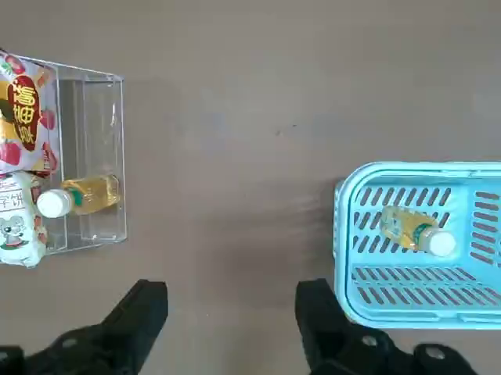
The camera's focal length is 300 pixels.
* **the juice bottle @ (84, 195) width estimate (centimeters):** 5.8
